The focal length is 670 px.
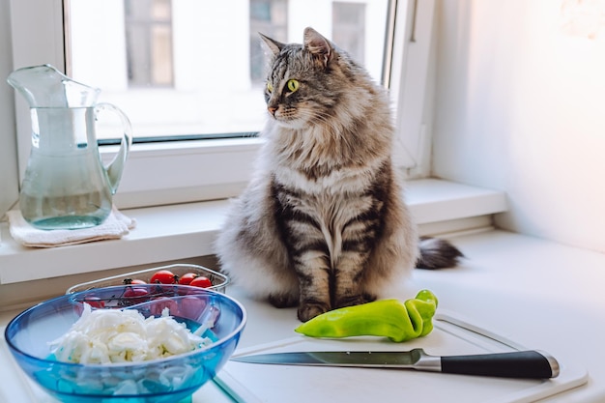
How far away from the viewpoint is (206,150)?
1.60 m

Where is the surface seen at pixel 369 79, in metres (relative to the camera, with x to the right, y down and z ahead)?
(0.12, -0.22, 1.22)

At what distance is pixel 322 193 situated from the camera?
46.7 inches

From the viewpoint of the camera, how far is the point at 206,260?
1.42 meters

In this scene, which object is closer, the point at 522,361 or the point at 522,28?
the point at 522,361

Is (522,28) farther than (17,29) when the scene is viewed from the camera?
Yes

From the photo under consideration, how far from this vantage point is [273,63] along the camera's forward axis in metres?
1.20

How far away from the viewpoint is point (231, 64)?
165 centimetres

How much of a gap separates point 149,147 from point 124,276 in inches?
17.6

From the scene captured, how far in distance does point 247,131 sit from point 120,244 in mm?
565

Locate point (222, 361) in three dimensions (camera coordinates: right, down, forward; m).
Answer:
(-0.10, 0.20, 0.83)

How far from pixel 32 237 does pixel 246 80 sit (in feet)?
2.28

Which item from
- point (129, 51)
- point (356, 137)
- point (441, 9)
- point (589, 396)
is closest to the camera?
point (589, 396)

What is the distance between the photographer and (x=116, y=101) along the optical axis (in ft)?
5.04

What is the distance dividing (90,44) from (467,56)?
99 centimetres

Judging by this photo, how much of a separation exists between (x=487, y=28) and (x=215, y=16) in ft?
2.35

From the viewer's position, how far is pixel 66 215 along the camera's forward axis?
1.25 m

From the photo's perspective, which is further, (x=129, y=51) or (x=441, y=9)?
(x=441, y=9)

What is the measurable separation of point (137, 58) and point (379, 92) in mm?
602

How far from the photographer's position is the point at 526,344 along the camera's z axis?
109 centimetres

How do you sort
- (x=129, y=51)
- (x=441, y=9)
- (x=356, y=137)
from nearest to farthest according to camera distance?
(x=356, y=137) → (x=129, y=51) → (x=441, y=9)

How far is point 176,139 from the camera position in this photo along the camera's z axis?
1617mm

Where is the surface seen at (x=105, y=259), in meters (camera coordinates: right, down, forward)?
(-0.37, 0.11, 1.26)
